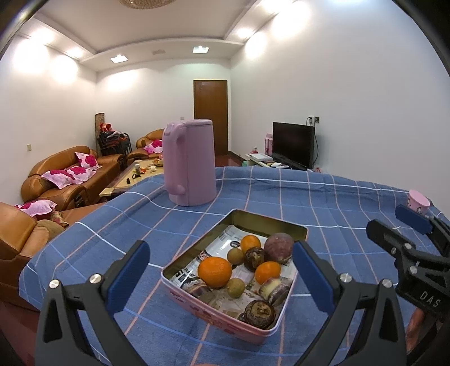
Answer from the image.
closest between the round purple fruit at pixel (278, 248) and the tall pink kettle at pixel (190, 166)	round purple fruit
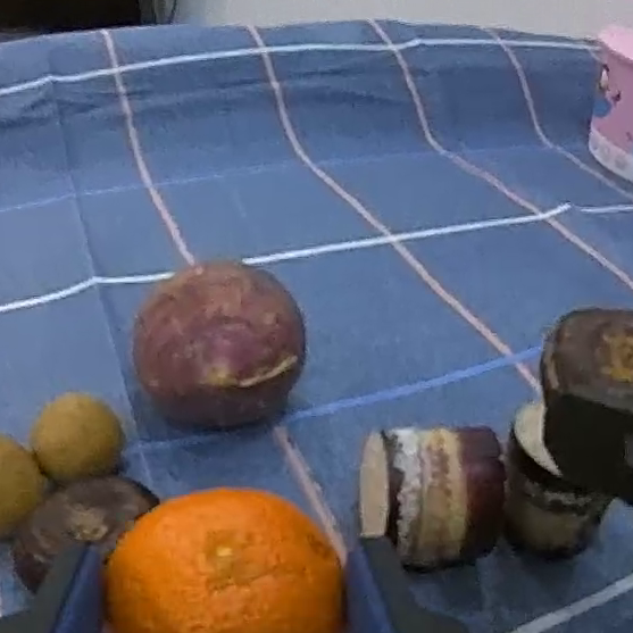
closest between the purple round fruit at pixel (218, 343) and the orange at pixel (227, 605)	orange
